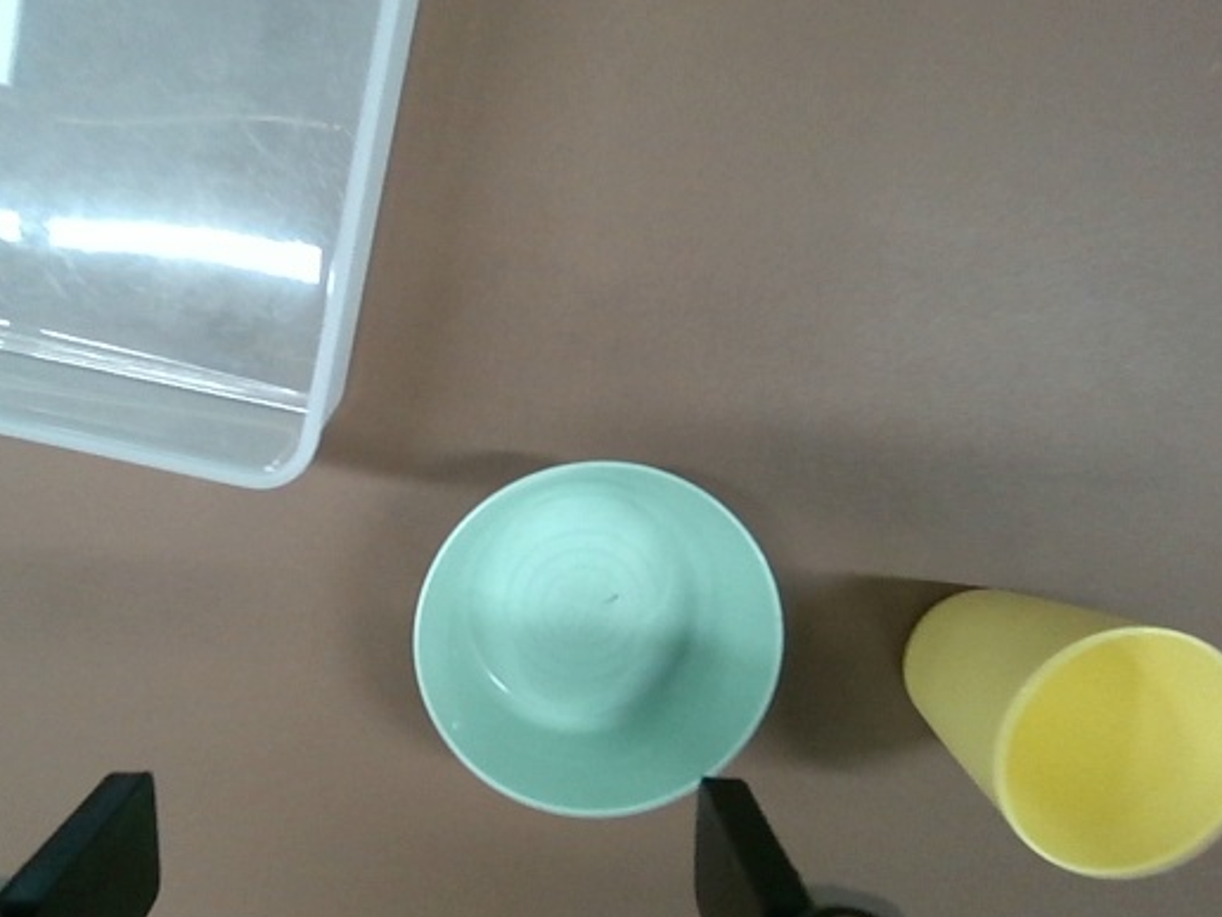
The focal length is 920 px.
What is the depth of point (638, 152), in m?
0.317
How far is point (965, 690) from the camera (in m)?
0.295
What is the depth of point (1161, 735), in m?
0.294
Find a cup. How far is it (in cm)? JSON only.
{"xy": [1088, 721], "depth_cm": 32.0}
